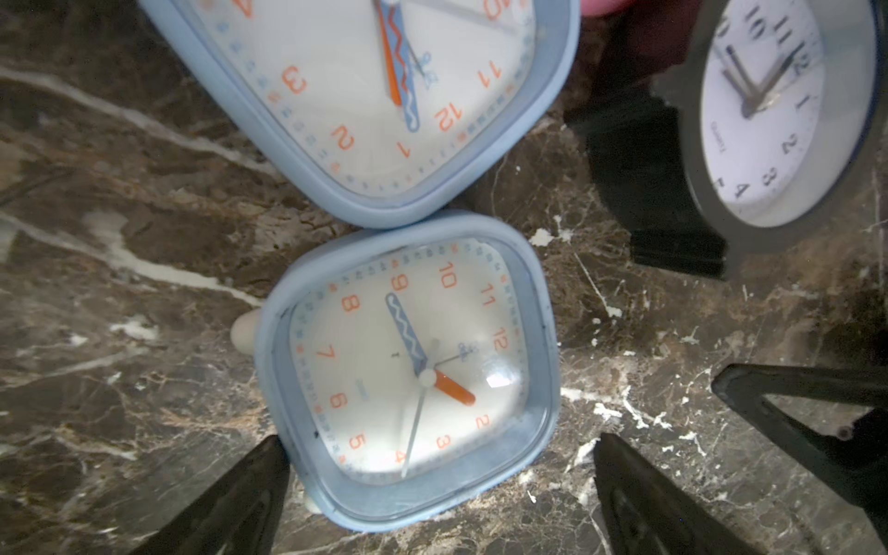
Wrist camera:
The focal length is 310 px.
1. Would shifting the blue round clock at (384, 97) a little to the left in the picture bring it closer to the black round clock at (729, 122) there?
No
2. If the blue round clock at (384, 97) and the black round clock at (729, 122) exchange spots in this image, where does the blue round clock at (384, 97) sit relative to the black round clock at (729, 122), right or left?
Right
